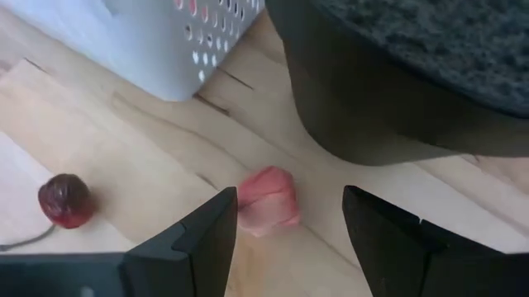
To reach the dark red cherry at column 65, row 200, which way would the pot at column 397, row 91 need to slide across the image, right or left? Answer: left
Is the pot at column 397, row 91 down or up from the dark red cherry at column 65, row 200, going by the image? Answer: up
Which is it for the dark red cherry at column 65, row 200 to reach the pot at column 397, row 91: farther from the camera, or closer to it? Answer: closer
